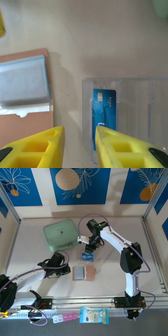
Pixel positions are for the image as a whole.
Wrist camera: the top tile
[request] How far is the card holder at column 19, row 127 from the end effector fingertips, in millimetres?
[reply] Approximately 155 millimetres.
